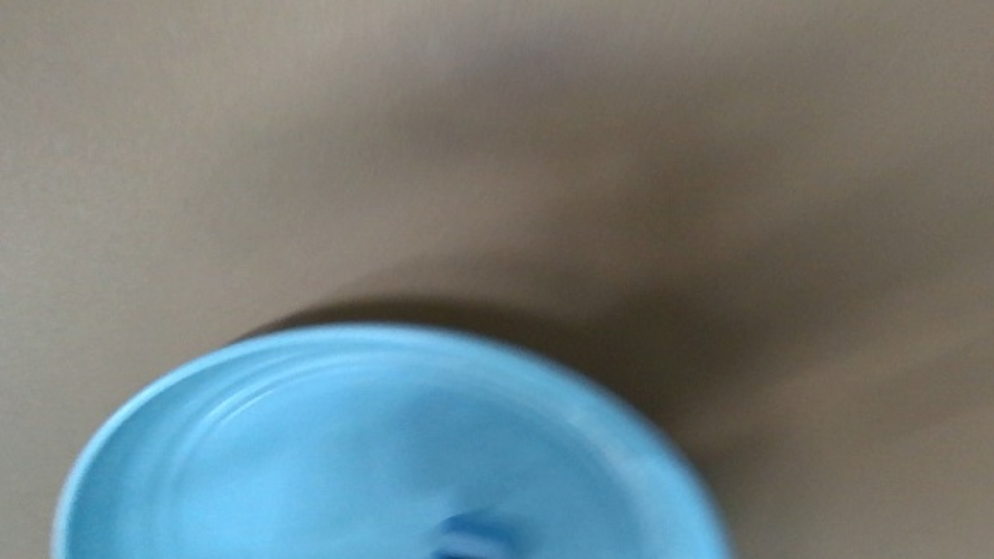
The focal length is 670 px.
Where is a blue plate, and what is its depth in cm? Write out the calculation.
Position in the image: (207, 511)
Opposite edges: (54, 548), (728, 548)
Apparent size = 728 - 54 = 674 px
Actual size ~ 18.6 cm
Depth = focal length * actual size / apparent size = 670 * 18.6 / 674 = 18.5 cm
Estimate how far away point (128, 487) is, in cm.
18.8
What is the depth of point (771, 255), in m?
0.173
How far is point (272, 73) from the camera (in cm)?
15.3
